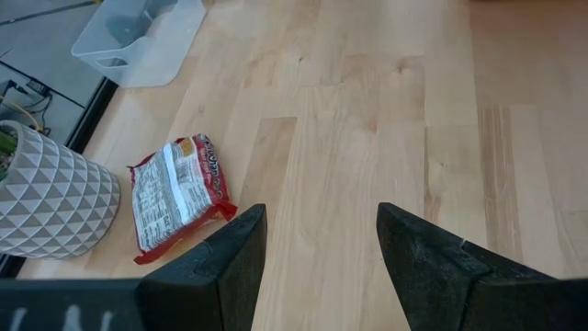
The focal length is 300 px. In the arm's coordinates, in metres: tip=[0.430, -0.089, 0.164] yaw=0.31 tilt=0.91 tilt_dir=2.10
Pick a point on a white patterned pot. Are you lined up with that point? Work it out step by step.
White patterned pot: at (46, 199)
Spot straight below the gripper: (364, 288)
Offset right in the picture ≈ -0.299 m
Offset up in the picture ≈ 0.085 m
Picture right, in the arm's axes = (cos(yaw), sin(yaw)) = (cos(0.31), sin(0.31)) = (0.952, 0.305)
Picture up, in the arm's axes = (-sin(yaw), cos(yaw)) = (-0.305, 0.952)
Move = offset right * picture right + offset up * picture up = -0.299 * (0.952, 0.305) + 0.085 * (-0.305, 0.952) = (-0.311, -0.010) m
New position = tip + move = (0.430, -0.089) + (-0.311, -0.010) = (0.119, -0.099) m
Length of the move = sqrt((-0.311)^2 + (-0.010)^2) = 0.311 m
Lined up (within 0.02 m)? 0.311 >= 0.02, so no
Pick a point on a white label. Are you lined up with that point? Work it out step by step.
White label: at (176, 195)
Spot straight below the gripper: (364, 288)
Offset right in the picture ≈ -0.180 m
Offset up in the picture ≈ 0.094 m
Picture right, in the arm's axes = (cos(yaw), sin(yaw)) = (cos(0.31), sin(0.31)) = (0.952, 0.305)
Picture up, in the arm's axes = (-sin(yaw), cos(yaw)) = (-0.305, 0.952)
Move = offset right * picture right + offset up * picture up = -0.180 * (0.952, 0.305) + 0.094 * (-0.305, 0.952) = (-0.200, 0.035) m
New position = tip + move = (0.430, -0.089) + (-0.200, 0.035) = (0.230, -0.054) m
Length of the move = sqrt((-0.200)^2 + 0.035^2) = 0.203 m
Lined up (within 0.02 m)? 0.203 >= 0.02, so no
